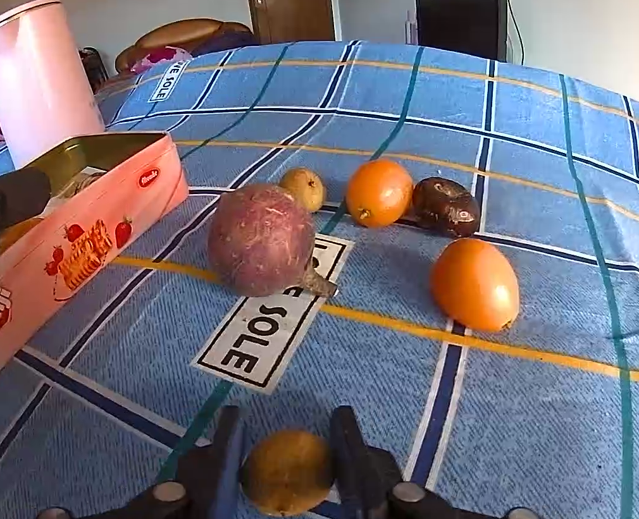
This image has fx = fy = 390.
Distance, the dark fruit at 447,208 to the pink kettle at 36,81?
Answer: 45.4cm.
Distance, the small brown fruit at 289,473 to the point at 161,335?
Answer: 9.3cm.
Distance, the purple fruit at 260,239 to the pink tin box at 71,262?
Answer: 12.1cm.
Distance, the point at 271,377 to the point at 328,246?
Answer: 8.1cm.
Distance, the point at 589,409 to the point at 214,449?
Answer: 13.3cm.
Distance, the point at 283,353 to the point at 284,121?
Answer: 26.8cm.
